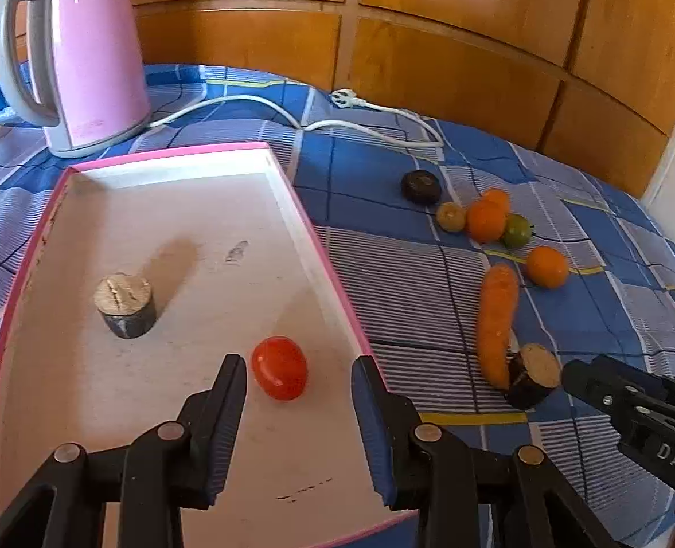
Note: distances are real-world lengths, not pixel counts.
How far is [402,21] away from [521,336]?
0.45 meters

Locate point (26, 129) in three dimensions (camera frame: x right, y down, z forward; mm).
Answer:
(-457, -220, 337)

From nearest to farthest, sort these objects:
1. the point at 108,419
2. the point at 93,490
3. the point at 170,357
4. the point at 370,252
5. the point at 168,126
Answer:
the point at 93,490 < the point at 108,419 < the point at 170,357 < the point at 370,252 < the point at 168,126

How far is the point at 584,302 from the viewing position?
267 millimetres

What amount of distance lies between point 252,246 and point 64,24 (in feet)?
0.99

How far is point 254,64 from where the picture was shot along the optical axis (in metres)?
0.45

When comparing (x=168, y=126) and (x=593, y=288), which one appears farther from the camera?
(x=168, y=126)

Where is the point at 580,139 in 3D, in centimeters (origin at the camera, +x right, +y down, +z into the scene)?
(47.2, -25.0, 52.0)

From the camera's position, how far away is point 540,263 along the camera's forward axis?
259mm

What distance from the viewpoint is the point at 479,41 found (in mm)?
423

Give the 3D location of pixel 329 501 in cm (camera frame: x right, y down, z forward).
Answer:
(-0.1, 9.8, 13.0)

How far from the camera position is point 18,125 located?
1.135 feet

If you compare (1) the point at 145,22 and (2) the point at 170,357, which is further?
(1) the point at 145,22

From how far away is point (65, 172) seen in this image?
218 mm

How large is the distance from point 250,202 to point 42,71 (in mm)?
268

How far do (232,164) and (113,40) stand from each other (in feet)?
0.67

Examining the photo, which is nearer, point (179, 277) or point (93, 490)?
point (93, 490)

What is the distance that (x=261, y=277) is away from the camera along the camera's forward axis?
21.7 centimetres

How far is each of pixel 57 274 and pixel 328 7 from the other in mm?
478

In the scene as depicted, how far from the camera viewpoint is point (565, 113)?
490 millimetres

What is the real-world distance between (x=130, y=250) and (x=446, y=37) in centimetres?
50.4

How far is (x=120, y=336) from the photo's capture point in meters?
0.16

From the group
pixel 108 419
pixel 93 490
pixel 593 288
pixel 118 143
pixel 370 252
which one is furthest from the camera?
pixel 118 143
